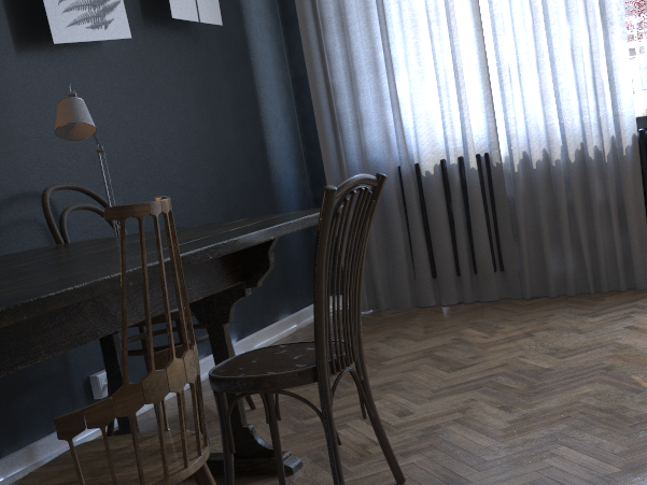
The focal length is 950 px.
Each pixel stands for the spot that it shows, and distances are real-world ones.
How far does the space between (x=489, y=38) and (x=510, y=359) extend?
68.8 inches

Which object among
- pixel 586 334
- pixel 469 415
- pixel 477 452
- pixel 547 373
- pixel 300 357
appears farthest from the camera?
pixel 586 334

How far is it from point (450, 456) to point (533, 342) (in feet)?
4.19

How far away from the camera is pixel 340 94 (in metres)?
5.00

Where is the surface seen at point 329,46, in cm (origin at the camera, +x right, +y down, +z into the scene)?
(4, -100, 499)

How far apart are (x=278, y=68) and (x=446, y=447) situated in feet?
9.70

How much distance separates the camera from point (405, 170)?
486cm

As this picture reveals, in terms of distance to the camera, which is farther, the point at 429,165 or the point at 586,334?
the point at 429,165

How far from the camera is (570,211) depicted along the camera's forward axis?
179 inches

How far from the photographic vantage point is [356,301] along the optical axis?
2344 mm

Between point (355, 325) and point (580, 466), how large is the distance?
676 millimetres

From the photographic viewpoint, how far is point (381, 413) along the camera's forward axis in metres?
3.14

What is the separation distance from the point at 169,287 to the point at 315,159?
2995 millimetres

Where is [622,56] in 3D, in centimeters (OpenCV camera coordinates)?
(136, -84, 434)

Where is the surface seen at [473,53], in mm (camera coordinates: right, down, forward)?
(725, -913, 4661)

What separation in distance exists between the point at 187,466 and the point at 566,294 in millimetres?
3265

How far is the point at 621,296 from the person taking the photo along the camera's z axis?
437 cm

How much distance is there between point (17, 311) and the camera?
5.10 ft

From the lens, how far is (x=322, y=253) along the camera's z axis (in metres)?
2.11

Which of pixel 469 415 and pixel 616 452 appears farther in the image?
pixel 469 415

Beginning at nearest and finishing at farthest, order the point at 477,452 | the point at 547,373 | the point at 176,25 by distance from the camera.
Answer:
the point at 477,452 → the point at 547,373 → the point at 176,25

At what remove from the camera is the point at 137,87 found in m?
4.02

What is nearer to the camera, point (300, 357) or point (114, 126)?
point (300, 357)
